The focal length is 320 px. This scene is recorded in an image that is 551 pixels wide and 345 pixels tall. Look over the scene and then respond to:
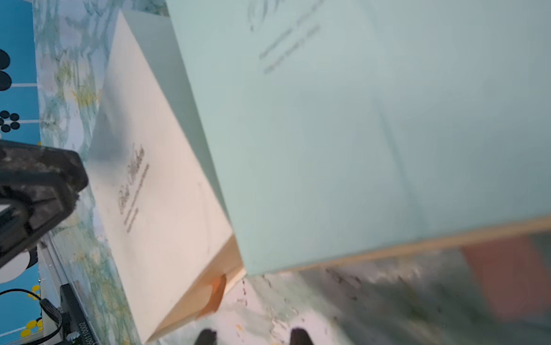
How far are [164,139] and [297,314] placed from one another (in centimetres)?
7.4

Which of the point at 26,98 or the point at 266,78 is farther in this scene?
the point at 26,98

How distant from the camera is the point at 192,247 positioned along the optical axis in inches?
3.64

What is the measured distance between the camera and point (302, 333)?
90 mm

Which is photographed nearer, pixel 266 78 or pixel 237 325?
pixel 266 78

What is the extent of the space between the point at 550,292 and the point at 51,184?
138 millimetres

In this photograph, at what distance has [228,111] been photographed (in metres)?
0.07

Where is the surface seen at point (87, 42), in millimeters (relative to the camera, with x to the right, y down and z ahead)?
(-153, -98, 239)

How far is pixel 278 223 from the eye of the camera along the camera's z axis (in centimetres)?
6.8

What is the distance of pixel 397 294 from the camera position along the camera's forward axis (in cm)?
9.1

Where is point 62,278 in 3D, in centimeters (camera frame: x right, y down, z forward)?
(-28.7, 13.3, 39.9)

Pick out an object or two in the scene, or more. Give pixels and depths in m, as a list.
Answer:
- cream box (160, 203): 0.103 m

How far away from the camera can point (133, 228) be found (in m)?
0.12

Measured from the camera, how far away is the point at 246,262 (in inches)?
2.99

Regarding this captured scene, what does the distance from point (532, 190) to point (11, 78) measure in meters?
0.59

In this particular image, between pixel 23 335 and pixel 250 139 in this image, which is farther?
pixel 23 335

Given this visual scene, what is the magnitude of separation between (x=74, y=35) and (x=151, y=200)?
23.9cm

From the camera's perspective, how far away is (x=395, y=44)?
4.9 centimetres
